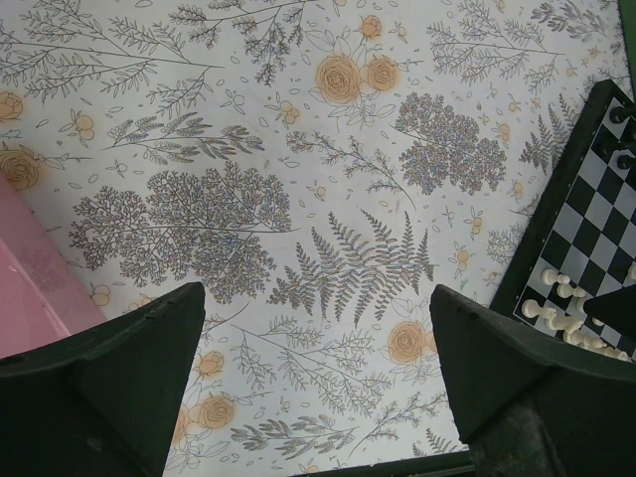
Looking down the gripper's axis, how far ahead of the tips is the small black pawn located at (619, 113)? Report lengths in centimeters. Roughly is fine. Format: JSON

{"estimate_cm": 29}

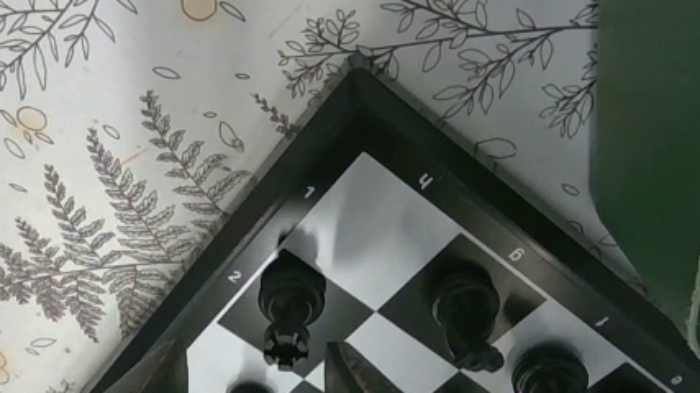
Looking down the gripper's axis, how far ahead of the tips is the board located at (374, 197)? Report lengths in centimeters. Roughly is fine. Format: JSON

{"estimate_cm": 4}

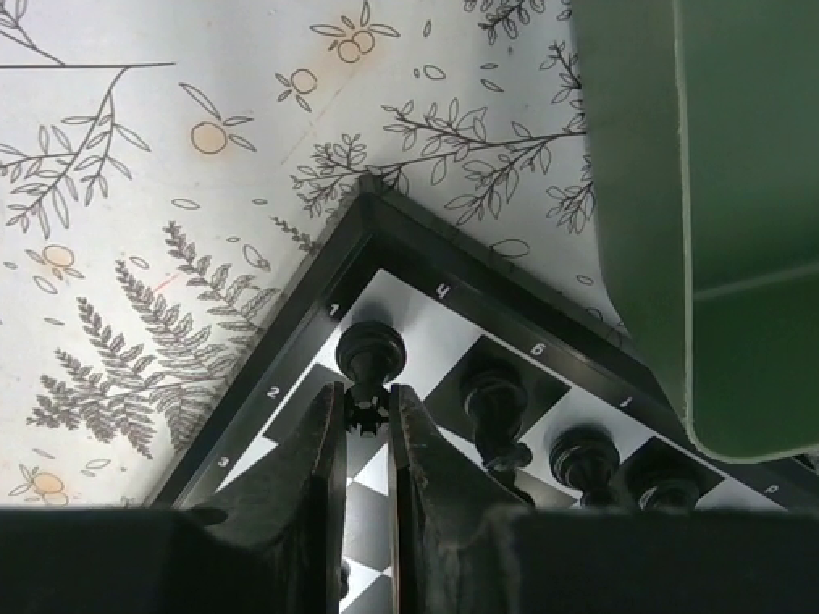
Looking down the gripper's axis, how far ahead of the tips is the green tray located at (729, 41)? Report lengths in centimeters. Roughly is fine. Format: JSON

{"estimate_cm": 6}

